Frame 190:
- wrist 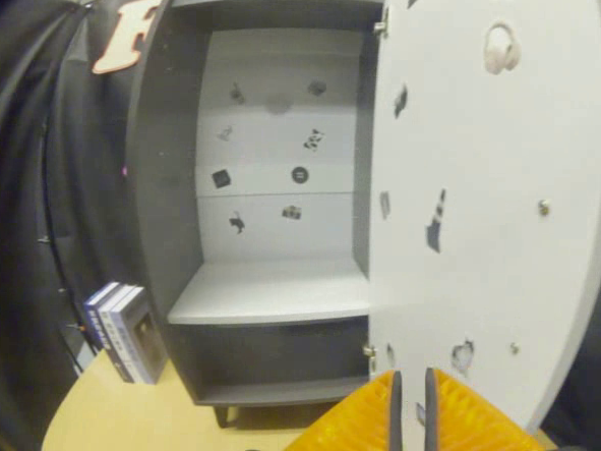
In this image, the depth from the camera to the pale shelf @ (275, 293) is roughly 58.5 cm.
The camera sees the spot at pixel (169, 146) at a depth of 55.9 cm.
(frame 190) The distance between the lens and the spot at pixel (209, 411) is 63.7 cm.
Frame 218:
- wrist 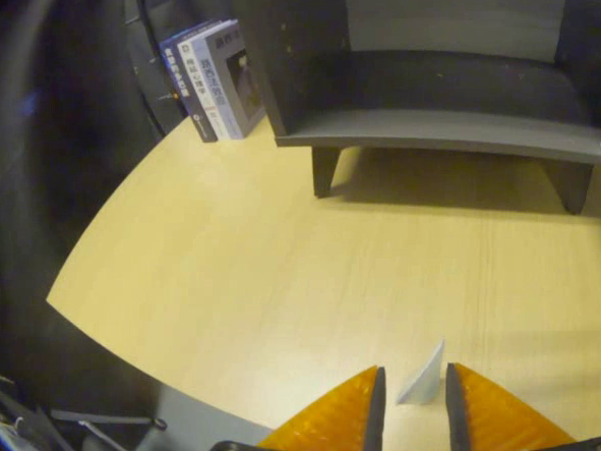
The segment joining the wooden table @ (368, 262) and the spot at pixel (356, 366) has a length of 13.0 cm.
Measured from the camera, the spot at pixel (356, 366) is 28.5 cm away.
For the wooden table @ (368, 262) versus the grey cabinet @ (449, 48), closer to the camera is the wooden table.
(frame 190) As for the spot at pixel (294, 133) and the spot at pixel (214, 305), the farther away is the spot at pixel (294, 133).
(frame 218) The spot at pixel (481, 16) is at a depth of 38.9 cm.
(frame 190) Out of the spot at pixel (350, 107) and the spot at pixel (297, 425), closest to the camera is the spot at pixel (297, 425).
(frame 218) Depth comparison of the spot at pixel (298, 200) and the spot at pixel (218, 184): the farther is the spot at pixel (218, 184).
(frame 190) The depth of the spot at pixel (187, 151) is 65.9 cm.
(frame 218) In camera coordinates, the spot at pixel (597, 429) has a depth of 15.1 cm.
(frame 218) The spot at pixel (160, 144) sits 73.3 cm from the camera.
